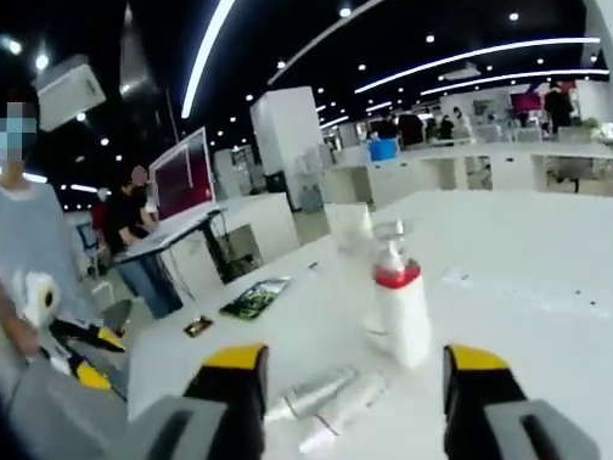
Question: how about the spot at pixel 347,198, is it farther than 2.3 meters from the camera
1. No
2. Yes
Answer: 2. Yes

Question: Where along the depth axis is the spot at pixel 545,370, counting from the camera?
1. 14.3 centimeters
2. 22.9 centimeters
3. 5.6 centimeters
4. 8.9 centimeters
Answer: 1. 14.3 centimeters

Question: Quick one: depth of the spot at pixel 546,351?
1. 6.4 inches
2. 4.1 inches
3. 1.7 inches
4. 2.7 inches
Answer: 1. 6.4 inches

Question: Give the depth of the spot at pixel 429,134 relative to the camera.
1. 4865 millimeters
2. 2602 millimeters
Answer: 1. 4865 millimeters

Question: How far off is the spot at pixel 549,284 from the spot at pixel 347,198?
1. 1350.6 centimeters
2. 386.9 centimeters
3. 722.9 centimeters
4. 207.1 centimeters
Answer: 2. 386.9 centimeters

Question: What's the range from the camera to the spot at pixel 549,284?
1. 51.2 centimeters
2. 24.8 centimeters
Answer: 2. 24.8 centimeters

